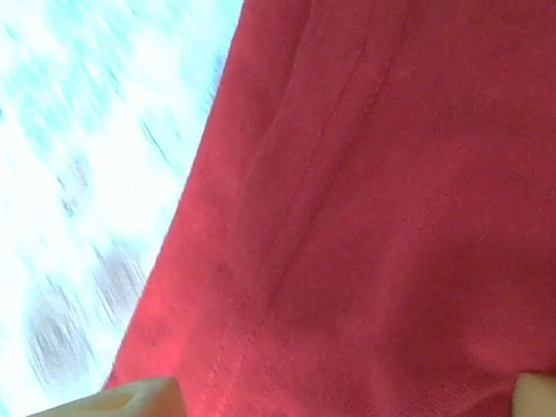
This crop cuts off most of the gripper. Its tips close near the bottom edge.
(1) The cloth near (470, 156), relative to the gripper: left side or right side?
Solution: Right
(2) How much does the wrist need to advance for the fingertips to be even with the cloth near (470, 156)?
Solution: Around 20 millimeters
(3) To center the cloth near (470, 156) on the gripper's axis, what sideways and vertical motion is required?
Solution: Right by 23 millimeters / up by 40 millimeters
